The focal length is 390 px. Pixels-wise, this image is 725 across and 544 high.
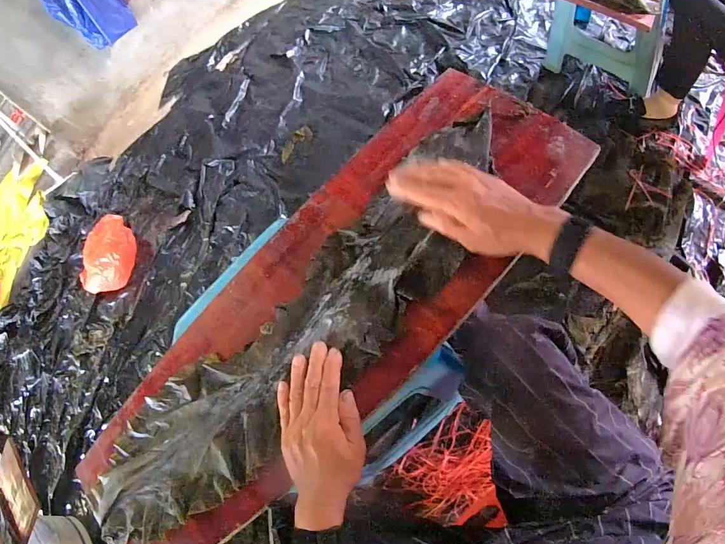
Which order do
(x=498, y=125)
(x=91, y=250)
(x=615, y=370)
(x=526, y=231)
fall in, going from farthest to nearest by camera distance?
1. (x=91, y=250)
2. (x=615, y=370)
3. (x=498, y=125)
4. (x=526, y=231)

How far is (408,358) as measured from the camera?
39.7 centimetres

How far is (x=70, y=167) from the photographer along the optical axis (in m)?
1.514

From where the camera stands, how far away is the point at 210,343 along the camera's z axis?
1.540 ft

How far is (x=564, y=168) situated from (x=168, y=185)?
4.128ft

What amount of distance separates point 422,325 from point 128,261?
110.8cm

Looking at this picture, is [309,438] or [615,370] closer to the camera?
[309,438]

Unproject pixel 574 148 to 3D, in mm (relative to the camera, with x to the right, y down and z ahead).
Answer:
(267, -154, 422)

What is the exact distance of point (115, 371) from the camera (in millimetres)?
1032

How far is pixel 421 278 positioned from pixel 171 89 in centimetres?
168.9

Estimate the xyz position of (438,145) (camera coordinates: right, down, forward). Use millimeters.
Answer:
(96, -157, 466)

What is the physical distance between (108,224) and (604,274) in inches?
54.11

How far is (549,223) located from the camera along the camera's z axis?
0.335m

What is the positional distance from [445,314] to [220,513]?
1.162 feet

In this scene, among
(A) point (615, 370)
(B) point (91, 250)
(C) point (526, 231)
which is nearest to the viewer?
(C) point (526, 231)

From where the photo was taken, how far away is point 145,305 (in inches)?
42.42

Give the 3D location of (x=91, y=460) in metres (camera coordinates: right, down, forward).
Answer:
(-0.427, 0.300, 0.454)

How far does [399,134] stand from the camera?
496 millimetres

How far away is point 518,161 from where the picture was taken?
436mm

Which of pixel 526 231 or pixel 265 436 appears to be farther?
pixel 265 436

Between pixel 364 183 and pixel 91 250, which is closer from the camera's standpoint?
pixel 364 183

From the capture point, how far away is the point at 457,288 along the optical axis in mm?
407

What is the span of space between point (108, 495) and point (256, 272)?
16.25 inches
